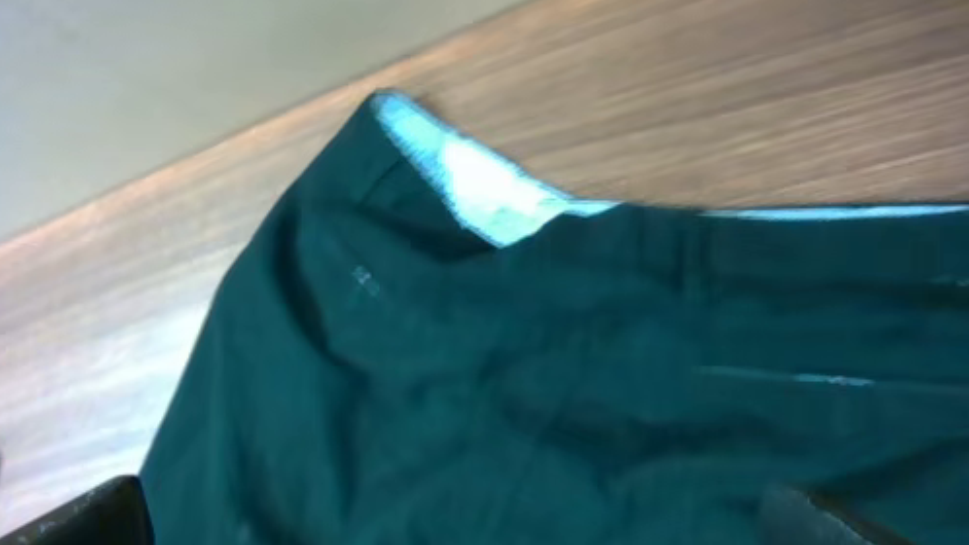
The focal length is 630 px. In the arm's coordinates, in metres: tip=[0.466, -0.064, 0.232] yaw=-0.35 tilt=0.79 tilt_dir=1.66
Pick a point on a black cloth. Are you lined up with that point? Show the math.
Black cloth: pixel (483, 427)
Spot straight below the gripper: (664, 474)
Error right in the picture ≈ -0.096 m
Error up in the picture ≈ 0.024 m
Picture right, in the arm's axes = (cos(yaw), sin(yaw)) = (cos(-0.35), sin(-0.35)) = (0.939, -0.343)
Picture up, in the arm's axes = (-sin(yaw), cos(yaw)) = (0.343, 0.939)
Move = error right × picture right + error up × picture up = -0.096 × (0.939, -0.343) + 0.024 × (0.343, 0.939) = (-0.082, 0.055) m
Goal = tip + move = (0.466, -0.064) + (-0.082, 0.055) = (0.384, -0.009) m
Distance to move = √((-0.082)² + 0.055²) = 0.099 m
Lined up (within 0.02 m)? 0.099 ≥ 0.02, so no
